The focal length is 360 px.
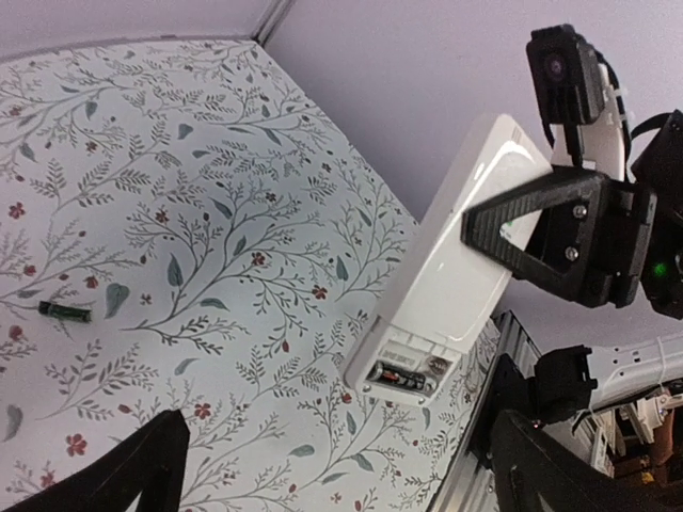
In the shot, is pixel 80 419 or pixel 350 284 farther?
pixel 350 284

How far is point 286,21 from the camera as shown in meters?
0.626

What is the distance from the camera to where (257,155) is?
44.5cm

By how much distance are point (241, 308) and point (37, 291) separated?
0.183 meters

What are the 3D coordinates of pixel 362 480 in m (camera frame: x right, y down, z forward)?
(0.022, 0.218, 0.298)

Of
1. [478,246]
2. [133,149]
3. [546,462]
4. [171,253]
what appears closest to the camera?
[546,462]

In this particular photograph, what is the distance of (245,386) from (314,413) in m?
0.070

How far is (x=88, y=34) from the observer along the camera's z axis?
367mm

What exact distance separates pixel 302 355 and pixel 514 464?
0.276 meters

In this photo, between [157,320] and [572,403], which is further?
[572,403]

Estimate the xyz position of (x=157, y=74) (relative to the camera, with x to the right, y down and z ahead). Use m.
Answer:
(-0.245, -0.239, 0.413)

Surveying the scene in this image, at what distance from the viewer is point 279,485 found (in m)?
0.255

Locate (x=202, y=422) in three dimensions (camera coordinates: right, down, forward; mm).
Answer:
(-106, 135, 250)

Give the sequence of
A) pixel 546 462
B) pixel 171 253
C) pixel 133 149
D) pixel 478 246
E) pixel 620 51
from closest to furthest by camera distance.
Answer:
pixel 546 462 < pixel 478 246 < pixel 171 253 < pixel 133 149 < pixel 620 51

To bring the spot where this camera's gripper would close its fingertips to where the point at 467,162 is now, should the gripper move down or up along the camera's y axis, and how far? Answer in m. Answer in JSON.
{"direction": "up", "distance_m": 0.088}

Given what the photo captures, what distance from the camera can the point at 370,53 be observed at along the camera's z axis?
0.569 meters

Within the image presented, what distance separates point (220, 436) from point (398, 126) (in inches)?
21.05

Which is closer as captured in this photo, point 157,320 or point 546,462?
point 546,462

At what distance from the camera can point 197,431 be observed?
0.244m

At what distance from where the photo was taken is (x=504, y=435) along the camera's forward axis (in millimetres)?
87

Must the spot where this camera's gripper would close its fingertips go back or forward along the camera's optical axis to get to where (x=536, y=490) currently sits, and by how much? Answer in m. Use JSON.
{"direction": "back", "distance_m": 0.022}

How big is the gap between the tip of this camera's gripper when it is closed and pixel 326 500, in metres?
0.242

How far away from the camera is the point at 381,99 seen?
0.593 m

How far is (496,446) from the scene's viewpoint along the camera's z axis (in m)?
0.091

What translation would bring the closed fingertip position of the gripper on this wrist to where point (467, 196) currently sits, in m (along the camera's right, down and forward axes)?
(0.051, -0.074, 0.044)

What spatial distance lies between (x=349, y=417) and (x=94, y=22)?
23.41 inches

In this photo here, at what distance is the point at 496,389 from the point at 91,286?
0.519 metres
